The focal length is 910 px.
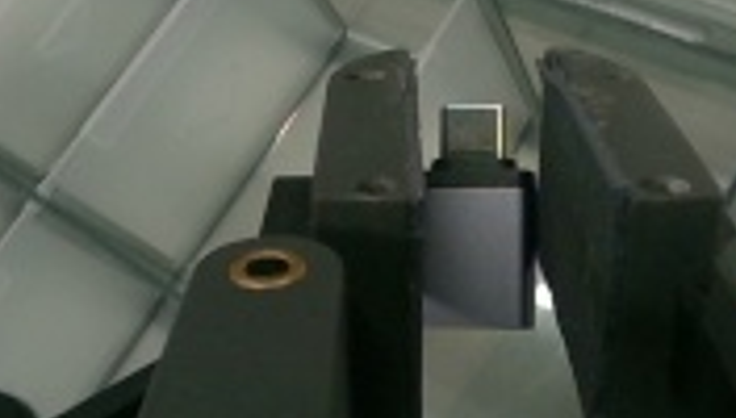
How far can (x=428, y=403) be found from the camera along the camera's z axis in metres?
0.156

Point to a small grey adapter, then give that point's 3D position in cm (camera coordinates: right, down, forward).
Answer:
[483,248], at (1.2, 0.4, 9.8)

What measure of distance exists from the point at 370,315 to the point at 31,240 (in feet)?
0.303

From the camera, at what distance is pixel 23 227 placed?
151mm

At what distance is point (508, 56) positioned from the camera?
14.9cm

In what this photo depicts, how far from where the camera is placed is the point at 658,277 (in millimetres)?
77

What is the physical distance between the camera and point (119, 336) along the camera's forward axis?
17.9cm

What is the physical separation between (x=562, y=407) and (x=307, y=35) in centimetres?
8.8

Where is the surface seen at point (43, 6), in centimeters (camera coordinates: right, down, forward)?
(-6.8, -4.3, 19.2)

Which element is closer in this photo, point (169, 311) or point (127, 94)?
point (127, 94)

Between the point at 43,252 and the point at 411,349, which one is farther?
the point at 43,252

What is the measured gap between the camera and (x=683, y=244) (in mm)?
76

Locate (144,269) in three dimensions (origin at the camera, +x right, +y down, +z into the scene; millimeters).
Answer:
(-42, 11, 174)

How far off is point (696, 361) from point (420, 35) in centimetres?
12.1

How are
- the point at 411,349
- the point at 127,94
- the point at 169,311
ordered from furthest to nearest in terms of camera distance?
the point at 169,311 > the point at 127,94 > the point at 411,349

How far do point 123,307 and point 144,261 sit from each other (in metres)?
0.011

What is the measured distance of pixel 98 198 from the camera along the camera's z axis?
0.160m

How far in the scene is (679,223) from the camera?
0.075 meters
